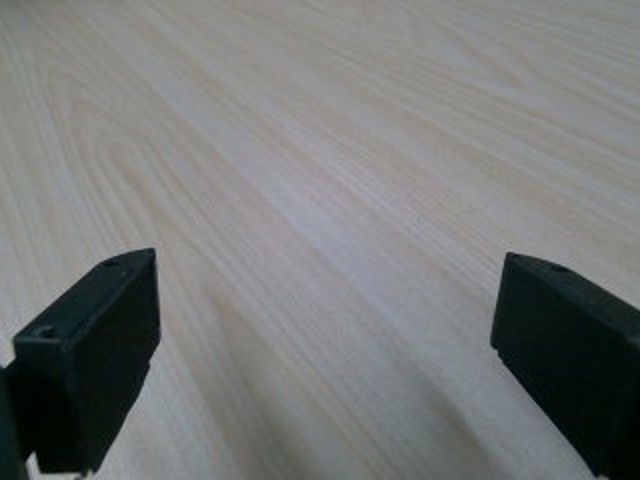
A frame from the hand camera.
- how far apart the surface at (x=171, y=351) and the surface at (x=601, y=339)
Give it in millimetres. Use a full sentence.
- The estimated distance from the surface at (x=601, y=339) to the surface at (x=171, y=351) is 109 millimetres.
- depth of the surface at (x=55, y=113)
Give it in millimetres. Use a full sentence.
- In this image, the depth of the surface at (x=55, y=113) is roughly 212 millimetres.
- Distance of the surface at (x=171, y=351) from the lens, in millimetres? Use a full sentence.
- In camera coordinates, the surface at (x=171, y=351) has a depth of 131 millimetres.
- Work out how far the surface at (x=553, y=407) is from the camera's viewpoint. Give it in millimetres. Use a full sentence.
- Looking through the camera, the surface at (x=553, y=407) is about 82 millimetres away.
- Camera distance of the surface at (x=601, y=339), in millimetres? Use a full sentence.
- Measured from the camera, the surface at (x=601, y=339) is 71 millimetres away.
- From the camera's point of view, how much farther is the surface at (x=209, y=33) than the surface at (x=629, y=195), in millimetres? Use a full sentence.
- The difference in camera distance, the surface at (x=209, y=33) minus the surface at (x=629, y=195), is 92 millimetres.
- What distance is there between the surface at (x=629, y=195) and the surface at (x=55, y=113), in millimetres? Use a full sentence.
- Measured in 3D, the distance from the surface at (x=629, y=195) to the surface at (x=55, y=113) is 256 millimetres.
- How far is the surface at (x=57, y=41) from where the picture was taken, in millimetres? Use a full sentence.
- In camera coordinates, the surface at (x=57, y=41) has a depth of 262 millimetres.
